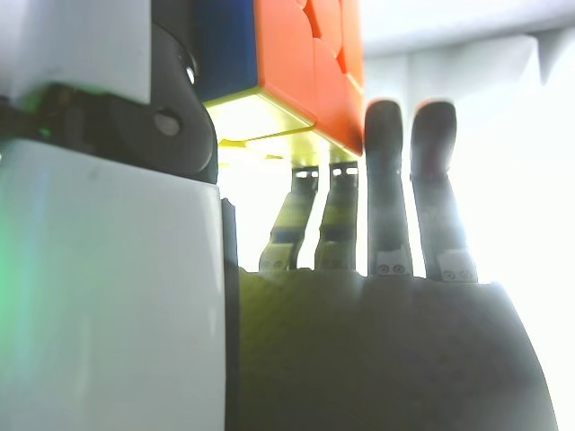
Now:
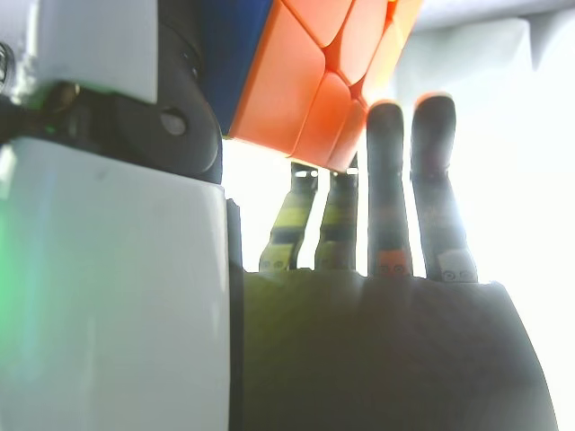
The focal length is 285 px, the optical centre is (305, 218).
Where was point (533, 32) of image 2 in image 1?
[541, 49]
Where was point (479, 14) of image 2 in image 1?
[488, 31]
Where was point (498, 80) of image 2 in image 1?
[507, 94]
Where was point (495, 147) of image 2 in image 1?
[504, 159]
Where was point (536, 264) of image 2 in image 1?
[546, 272]
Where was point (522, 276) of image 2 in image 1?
[531, 284]
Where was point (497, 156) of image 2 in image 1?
[506, 167]
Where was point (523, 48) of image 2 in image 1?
[531, 64]
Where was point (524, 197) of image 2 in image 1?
[533, 207]
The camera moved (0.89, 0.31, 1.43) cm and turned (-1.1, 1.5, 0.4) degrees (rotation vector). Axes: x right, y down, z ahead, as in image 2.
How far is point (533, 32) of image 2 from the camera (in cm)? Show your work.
In image 1: (541, 49)
Lens distortion: too large to triangulate
Estimated depth: about 28.9 cm
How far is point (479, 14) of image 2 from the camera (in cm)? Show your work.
In image 1: (488, 31)
Lens distortion: too large to triangulate
Estimated depth: about 30.3 cm
